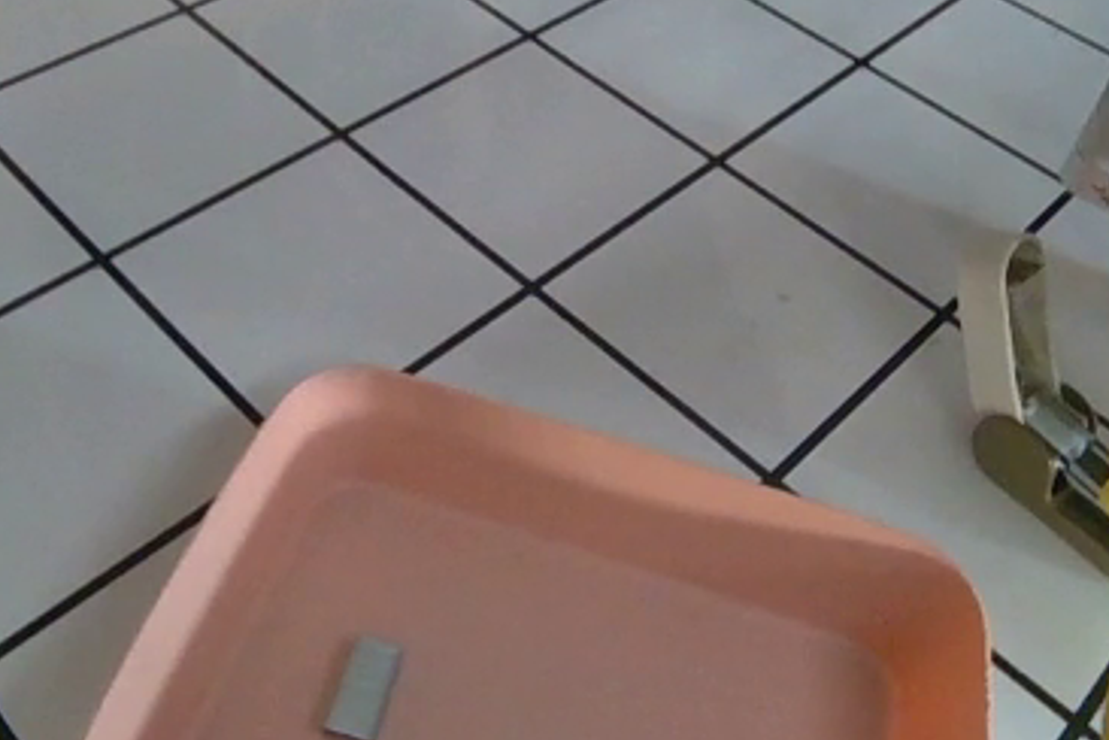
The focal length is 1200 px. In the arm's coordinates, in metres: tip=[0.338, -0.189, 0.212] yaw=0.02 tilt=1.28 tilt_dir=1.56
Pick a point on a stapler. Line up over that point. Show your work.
Stapler: pixel (1046, 392)
Going straight down, the gripper lands: below the image
Offset right in the image ~ 0.171 m
Offset up in the image ~ 0.184 m
Image right, in the arm's axes = (cos(yaw), sin(yaw)) = (cos(0.02), sin(0.02)) = (1.000, 0.020)
Image up, in the arm's axes = (-sin(yaw), cos(yaw)) = (-0.020, 1.000)
Move = offset right * image right + offset up * image up = 0.171 * (1.000, 0.020) + 0.184 * (-0.020, 1.000) = (0.167, 0.187) m
Goal = tip + move = (0.338, -0.189) + (0.167, 0.187) = (0.505, -0.002) m
Length of the move = sqrt(0.167**2 + 0.187**2) = 0.251 m
Lined up before the move (within 0.02 m)? 0.251 >= 0.02, so no
